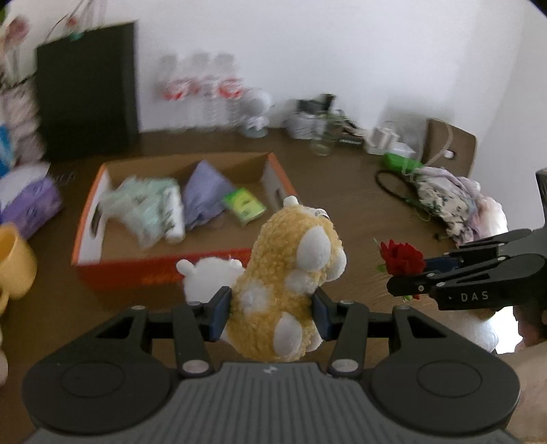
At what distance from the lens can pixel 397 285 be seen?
214 mm

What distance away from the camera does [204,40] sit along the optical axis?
1.670ft

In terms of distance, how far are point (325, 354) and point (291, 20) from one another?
2.499 feet

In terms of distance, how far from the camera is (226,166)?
0.487 meters

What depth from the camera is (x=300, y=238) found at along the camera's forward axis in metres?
0.135

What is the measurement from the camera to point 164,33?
1.509 ft

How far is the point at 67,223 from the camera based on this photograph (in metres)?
0.373

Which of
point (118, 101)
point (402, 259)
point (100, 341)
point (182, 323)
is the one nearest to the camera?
point (100, 341)

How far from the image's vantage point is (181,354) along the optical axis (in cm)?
6.5

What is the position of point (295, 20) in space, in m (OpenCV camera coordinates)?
(0.065, -0.568, 0.520)

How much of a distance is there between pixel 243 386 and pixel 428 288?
188 mm

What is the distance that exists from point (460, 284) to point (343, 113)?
2.581ft

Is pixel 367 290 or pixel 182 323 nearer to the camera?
pixel 182 323

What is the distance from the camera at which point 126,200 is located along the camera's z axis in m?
0.375

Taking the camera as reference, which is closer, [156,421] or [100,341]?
[156,421]

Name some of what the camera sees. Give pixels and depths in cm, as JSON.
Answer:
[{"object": "open orange cardboard box", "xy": [103, 212], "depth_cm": 36.8}]

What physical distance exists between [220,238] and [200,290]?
0.255m

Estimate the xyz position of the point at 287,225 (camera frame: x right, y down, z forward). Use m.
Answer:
(0.009, -0.002, 0.142)
